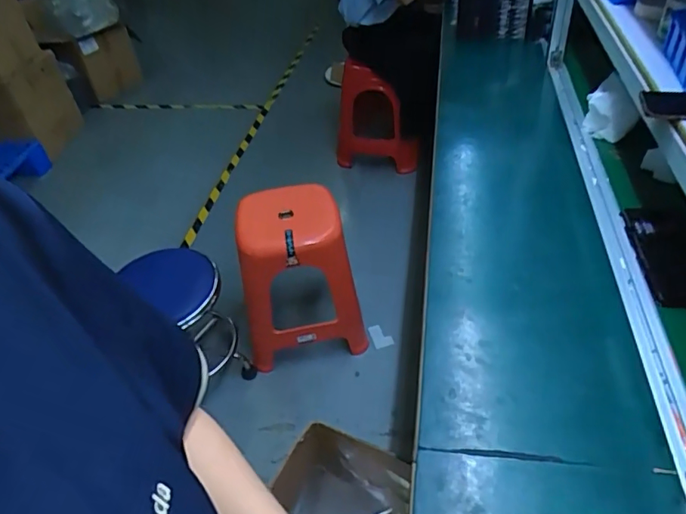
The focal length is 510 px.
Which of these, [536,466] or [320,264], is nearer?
[536,466]

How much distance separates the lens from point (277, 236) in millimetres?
1427

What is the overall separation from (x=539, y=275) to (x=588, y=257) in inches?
3.62

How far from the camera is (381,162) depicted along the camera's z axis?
233.0cm

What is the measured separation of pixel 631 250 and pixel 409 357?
80.7 cm

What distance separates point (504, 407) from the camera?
26.11 inches

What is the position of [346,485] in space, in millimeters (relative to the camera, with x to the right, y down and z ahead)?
(8, 508, 1134)

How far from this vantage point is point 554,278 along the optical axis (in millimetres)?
859

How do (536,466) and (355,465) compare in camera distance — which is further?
(355,465)

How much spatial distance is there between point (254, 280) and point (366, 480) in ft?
2.000

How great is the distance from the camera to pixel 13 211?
0.208 meters

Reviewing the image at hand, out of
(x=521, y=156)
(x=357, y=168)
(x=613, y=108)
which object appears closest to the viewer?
(x=613, y=108)

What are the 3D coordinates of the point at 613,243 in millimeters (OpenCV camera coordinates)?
(462, -24, 872)

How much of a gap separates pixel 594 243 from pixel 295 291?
90.9 centimetres

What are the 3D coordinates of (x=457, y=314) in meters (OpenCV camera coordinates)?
(0.179, 0.090, 0.797)

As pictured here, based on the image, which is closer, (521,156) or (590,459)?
(590,459)

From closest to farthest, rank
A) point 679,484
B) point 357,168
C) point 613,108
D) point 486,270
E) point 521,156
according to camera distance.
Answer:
point 679,484
point 486,270
point 613,108
point 521,156
point 357,168

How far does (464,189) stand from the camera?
1012mm

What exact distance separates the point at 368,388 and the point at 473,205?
0.757m

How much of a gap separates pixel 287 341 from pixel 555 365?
928mm

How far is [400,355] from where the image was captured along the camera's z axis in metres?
1.572

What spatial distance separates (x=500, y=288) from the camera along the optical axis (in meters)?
0.845

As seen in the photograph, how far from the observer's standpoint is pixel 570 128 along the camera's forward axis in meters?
1.176
